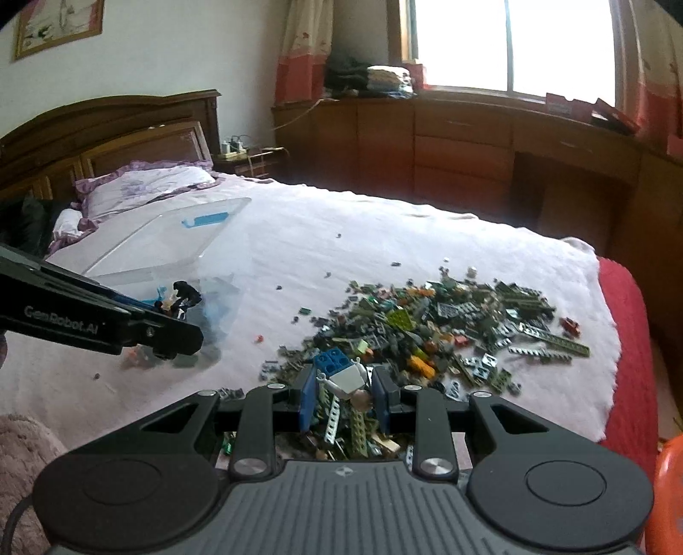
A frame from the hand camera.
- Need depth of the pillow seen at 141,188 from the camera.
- 1.25m
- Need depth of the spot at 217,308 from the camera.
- 0.38m
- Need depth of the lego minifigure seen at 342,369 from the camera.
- 0.15m
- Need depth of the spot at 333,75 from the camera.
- 1.76m
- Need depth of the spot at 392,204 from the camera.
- 0.88m
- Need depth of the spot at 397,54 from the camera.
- 1.63m
